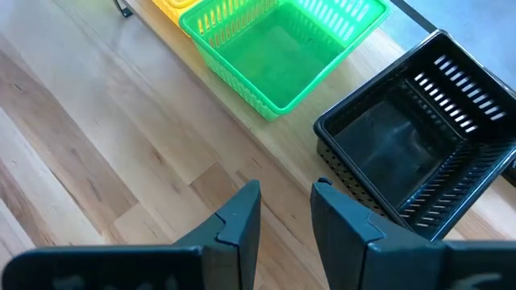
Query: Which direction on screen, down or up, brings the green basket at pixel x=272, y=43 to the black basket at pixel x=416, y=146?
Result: down
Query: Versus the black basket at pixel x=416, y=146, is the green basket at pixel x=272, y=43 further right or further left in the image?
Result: left
